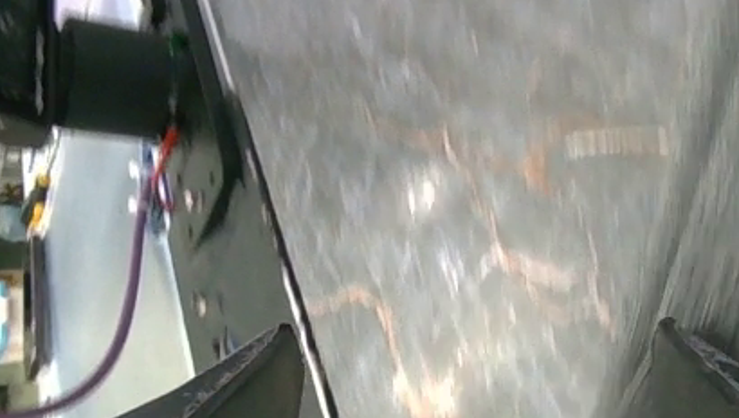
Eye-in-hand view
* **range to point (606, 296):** 18 cm.
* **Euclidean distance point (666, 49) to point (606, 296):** 6 cm.
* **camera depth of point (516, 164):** 21 cm.
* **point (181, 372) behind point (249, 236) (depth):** 7 cm.
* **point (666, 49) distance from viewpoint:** 17 cm.
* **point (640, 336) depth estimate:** 17 cm.
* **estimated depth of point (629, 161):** 18 cm.
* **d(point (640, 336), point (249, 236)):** 24 cm.
